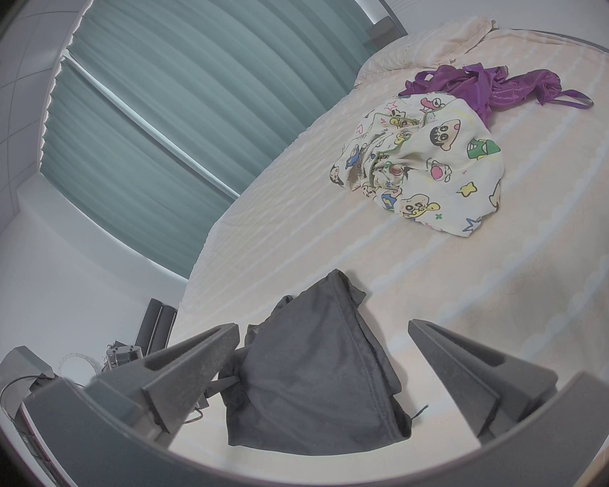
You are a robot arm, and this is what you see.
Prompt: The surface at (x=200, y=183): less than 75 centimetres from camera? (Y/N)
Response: N

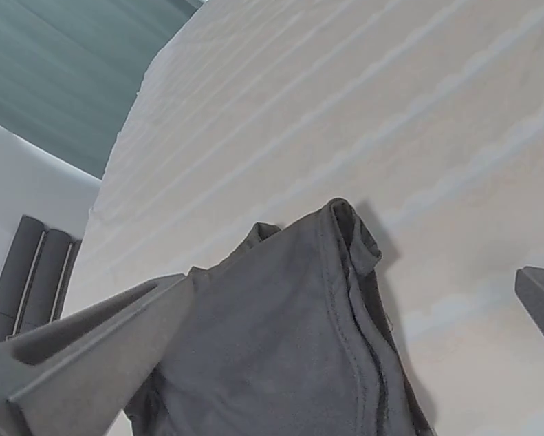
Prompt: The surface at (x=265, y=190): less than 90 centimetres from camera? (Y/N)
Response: Y

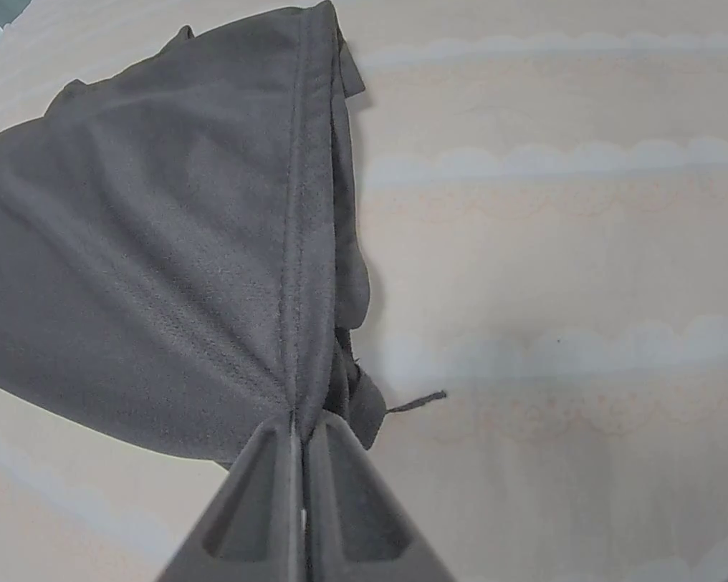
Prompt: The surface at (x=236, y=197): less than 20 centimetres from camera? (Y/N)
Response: Y

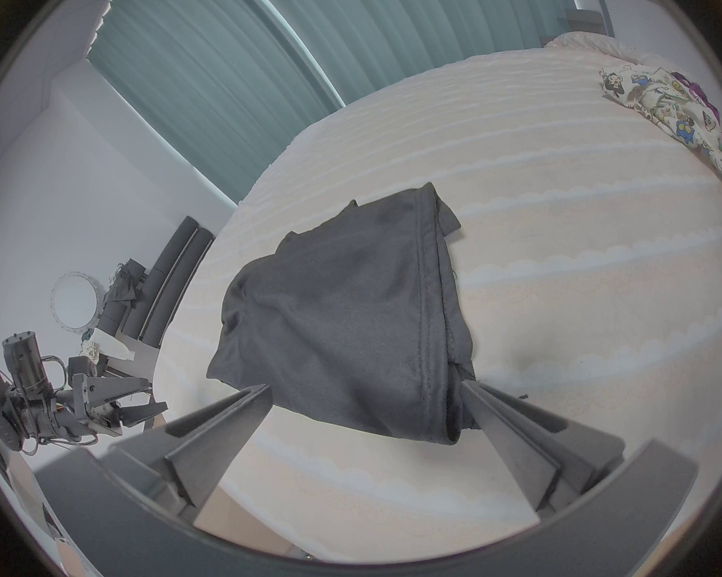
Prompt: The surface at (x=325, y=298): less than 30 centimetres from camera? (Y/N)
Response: Y

